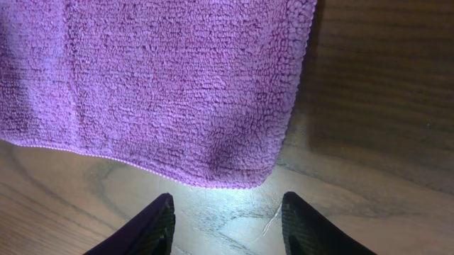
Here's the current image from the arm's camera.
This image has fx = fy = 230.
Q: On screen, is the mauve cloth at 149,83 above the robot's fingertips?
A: yes
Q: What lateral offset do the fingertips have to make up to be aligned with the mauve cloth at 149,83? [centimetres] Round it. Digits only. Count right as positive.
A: -4
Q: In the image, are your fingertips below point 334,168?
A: yes
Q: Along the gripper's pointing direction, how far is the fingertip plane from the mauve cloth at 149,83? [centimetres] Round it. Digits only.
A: 5
